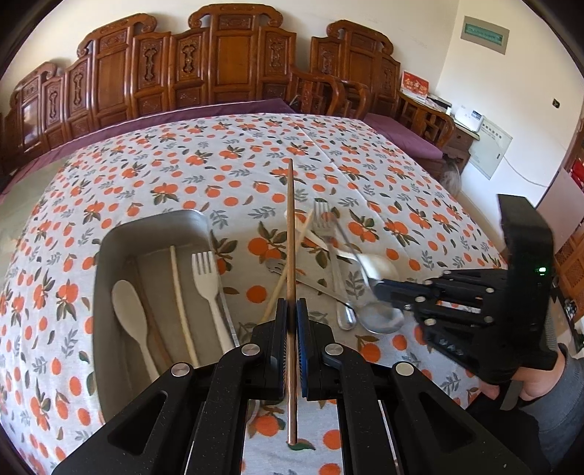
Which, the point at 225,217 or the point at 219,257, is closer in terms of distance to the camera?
the point at 219,257

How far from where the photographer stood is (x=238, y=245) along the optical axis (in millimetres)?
266

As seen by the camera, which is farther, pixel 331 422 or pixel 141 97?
pixel 141 97

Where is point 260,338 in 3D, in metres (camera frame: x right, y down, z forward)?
(-0.013, 0.042, 0.088)

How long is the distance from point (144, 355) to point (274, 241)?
19.6cm

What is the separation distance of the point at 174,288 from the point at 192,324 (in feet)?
0.149

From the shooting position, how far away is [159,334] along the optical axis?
0.176 m

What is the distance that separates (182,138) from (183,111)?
0.687m

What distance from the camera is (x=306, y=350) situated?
0.079 m

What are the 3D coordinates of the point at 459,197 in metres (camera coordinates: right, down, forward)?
(1.402, -0.354, 1.504)

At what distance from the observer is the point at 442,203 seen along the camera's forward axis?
42.6cm

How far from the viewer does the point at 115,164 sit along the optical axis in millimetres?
367

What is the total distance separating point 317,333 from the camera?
90 mm

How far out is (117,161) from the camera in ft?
1.233

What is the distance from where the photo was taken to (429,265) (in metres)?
0.290

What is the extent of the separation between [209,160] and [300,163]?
6.90 inches

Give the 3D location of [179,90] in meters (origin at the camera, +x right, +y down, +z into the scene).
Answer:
(-0.602, -0.800, 0.923)

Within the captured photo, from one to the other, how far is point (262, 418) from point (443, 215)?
46.9 cm

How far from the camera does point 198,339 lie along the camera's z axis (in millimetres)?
182

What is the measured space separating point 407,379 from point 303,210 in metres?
0.283

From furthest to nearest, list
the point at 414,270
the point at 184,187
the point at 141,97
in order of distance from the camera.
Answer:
the point at 141,97
the point at 184,187
the point at 414,270

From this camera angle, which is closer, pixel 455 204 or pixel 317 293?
pixel 317 293

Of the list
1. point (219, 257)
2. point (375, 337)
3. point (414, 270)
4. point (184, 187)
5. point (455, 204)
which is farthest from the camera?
point (455, 204)
